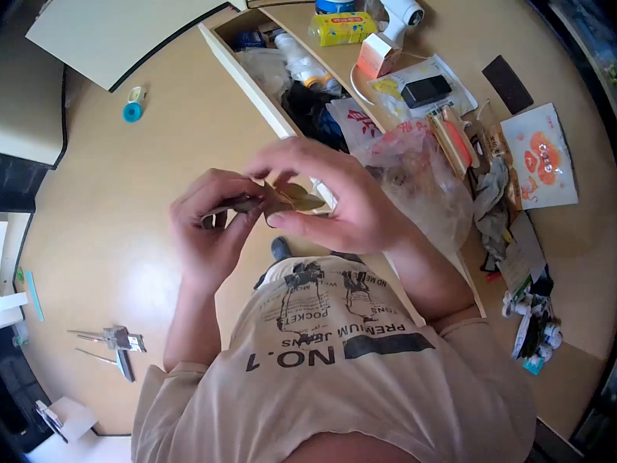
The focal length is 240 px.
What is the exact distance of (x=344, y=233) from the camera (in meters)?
0.189

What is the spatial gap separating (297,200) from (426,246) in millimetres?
166

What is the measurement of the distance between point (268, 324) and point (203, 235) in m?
0.178

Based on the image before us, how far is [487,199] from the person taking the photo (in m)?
0.458

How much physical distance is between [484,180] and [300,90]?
56.5 centimetres

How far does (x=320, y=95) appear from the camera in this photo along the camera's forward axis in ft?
2.023

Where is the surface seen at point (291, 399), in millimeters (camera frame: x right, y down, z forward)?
(-15, 157, 181)

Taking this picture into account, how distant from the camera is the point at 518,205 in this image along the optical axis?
1.360 ft

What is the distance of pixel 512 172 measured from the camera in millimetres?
407

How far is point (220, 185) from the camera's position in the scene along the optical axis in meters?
0.187

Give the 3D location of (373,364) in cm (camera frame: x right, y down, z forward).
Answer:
(6.7, 13.6, 20.9)

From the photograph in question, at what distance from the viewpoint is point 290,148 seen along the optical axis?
16.5 centimetres

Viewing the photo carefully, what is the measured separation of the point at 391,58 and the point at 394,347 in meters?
0.559

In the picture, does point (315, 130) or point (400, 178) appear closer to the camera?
point (400, 178)

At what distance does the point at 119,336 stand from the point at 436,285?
2211mm

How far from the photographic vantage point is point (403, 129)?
435 millimetres

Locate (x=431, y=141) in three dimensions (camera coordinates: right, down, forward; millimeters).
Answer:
(290, -207, 474)

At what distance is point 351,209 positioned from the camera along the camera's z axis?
18.5 centimetres

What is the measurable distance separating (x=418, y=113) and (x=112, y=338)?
2.479m
